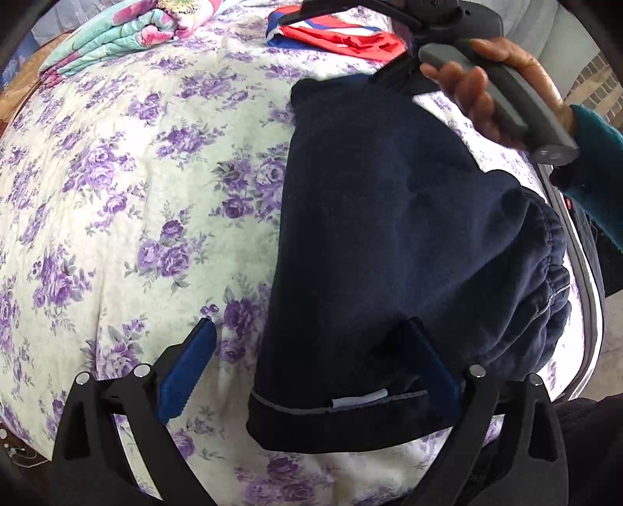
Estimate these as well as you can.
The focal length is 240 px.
Input: I'm trying to tell which is farther from the camera, the point at (387,401) or the floral bedspread near (116,194).
Output: The floral bedspread near (116,194)
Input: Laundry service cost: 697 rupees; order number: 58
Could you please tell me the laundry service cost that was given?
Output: 697 rupees
Input: How much distance separates the camera from the point at (142,268)?
Output: 123 mm
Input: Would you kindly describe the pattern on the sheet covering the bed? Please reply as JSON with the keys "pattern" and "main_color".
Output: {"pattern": "floral", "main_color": "purple"}
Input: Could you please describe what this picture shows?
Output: A folded dark cloth item lies on a bed with a flowered sheet, with black gripper jaws in the foreground, a hand holding a similar black device at the upper right, and other folded fabrics at the top.
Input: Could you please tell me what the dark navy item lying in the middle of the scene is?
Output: It is a folded piece of dark navy fabric, apparently a garment.
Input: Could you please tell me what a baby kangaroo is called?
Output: A joey
